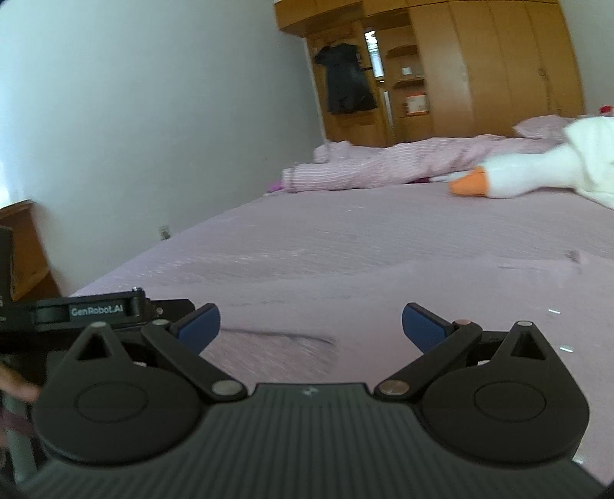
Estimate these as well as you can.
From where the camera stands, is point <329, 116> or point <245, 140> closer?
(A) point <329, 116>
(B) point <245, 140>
B
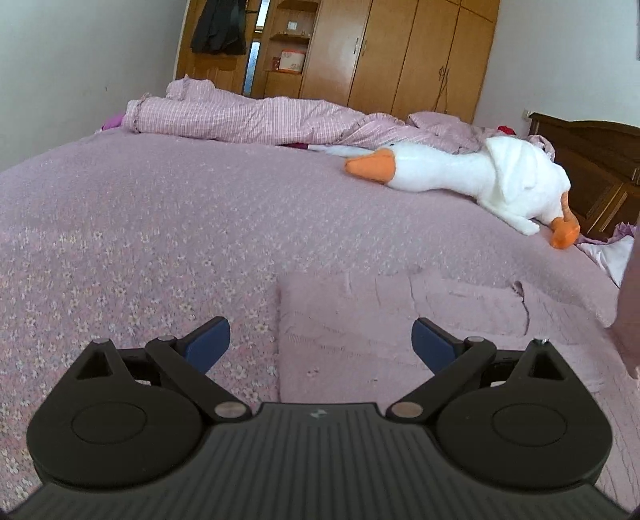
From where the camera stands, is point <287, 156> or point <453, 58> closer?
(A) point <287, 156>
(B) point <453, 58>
A
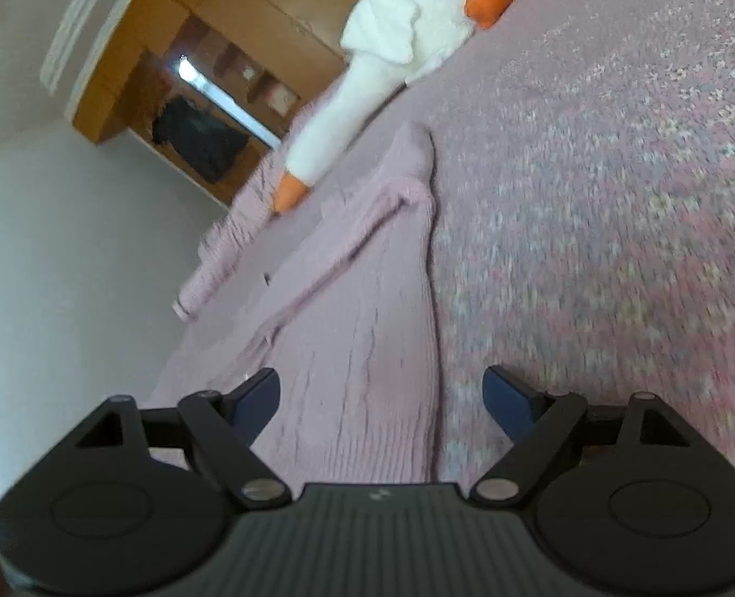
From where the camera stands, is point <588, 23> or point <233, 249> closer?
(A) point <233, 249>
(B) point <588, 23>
B
